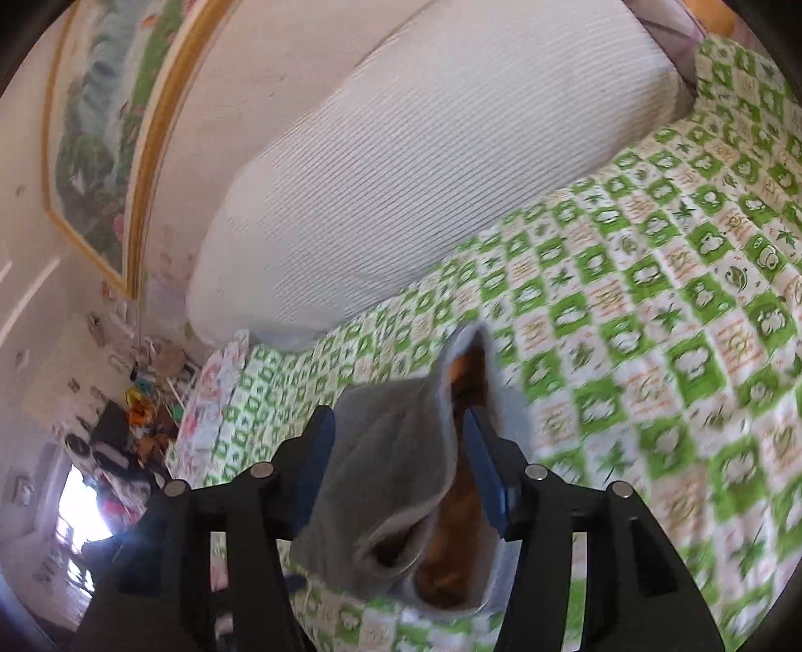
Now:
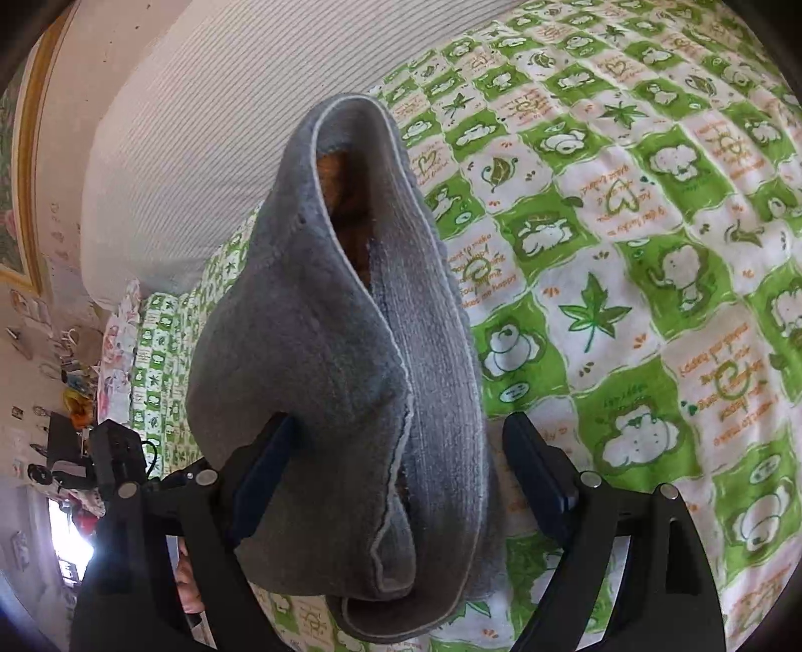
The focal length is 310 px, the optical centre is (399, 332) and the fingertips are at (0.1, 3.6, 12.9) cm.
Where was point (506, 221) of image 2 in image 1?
[577, 395]
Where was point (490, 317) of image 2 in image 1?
[555, 455]
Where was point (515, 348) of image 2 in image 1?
[567, 474]
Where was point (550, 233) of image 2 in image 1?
[600, 409]
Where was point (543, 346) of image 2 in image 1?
[582, 477]
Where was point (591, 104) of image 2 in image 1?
[651, 305]
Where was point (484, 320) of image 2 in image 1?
[551, 456]
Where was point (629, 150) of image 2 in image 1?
[663, 353]
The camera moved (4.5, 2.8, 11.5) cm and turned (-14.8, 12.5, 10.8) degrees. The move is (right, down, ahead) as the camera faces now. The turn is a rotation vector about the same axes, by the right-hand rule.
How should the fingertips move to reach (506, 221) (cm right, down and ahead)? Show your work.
In image 1: (577, 395)
Lens distortion: too large to triangulate
Depth ≈ 16.6 cm
Right of the camera ≈ 6.2 cm
Down from the camera ≈ -6.5 cm
From the fingertips = (right, down, depth) − fingertips = (6.2, -6.5, 16.6) − (0.1, 3.6, 12.9) = (6.1, -10.1, 3.7) cm
Between the fingers? no
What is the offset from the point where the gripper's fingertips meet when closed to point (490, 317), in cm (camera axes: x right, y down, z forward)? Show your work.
In image 1: (555, 455)
Lens distortion: too large to triangulate
Depth ≈ 16.1 cm
Right of the camera ≈ 4.9 cm
Down from the camera ≈ -0.8 cm
From the fingertips = (right, down, depth) − fingertips = (4.9, -0.8, 16.1) − (0.1, 3.6, 12.9) = (4.8, -4.4, 3.2) cm
Between the fingers? no
